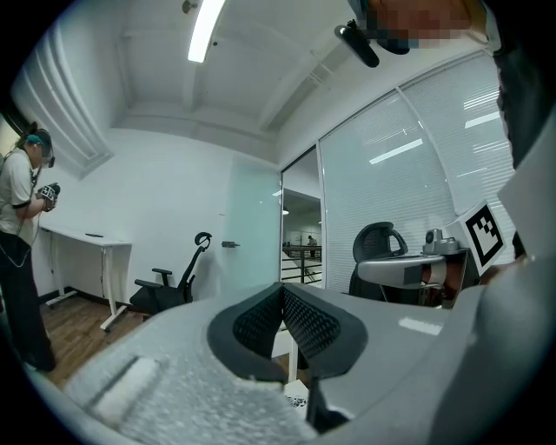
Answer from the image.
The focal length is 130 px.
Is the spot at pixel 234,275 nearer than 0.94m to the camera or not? No
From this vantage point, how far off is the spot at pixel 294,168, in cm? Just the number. 219.4
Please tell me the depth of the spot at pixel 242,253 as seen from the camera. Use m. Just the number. 1.781
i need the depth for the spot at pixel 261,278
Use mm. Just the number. 1849
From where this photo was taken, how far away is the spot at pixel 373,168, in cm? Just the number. 94.3
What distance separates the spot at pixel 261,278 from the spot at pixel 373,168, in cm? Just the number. 194.2
